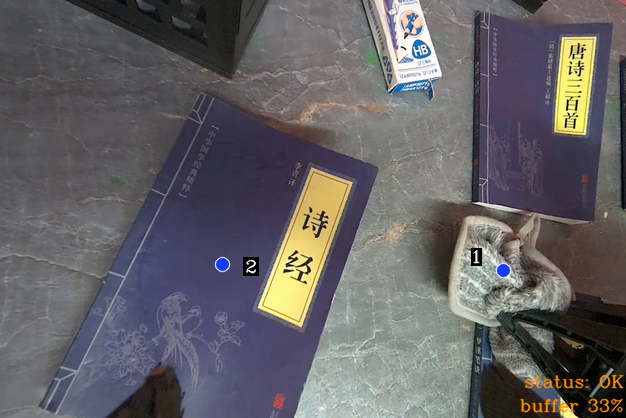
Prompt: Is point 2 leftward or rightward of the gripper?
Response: left

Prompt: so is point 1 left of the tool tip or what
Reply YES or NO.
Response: NO

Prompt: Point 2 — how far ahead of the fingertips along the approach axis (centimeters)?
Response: 9.4

